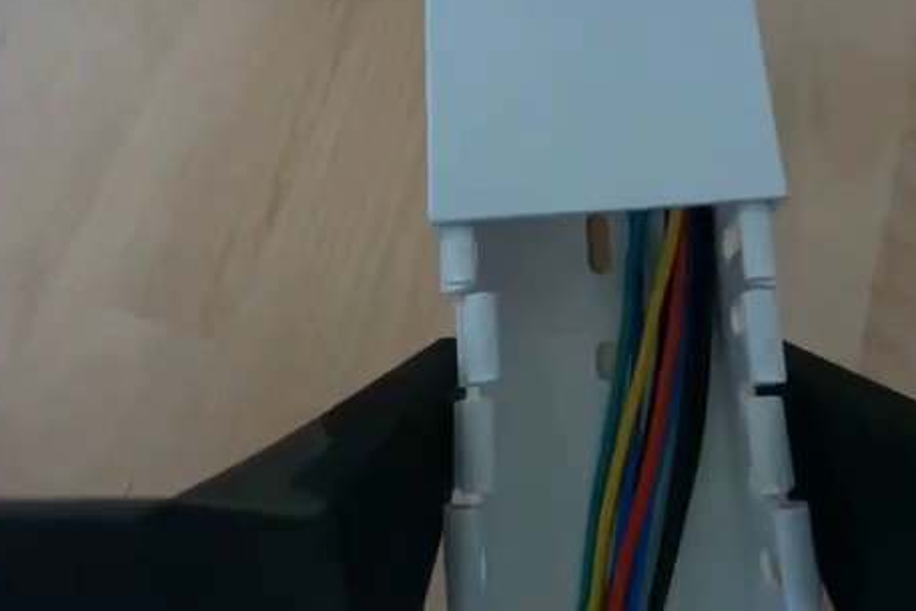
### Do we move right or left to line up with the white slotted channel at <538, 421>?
left

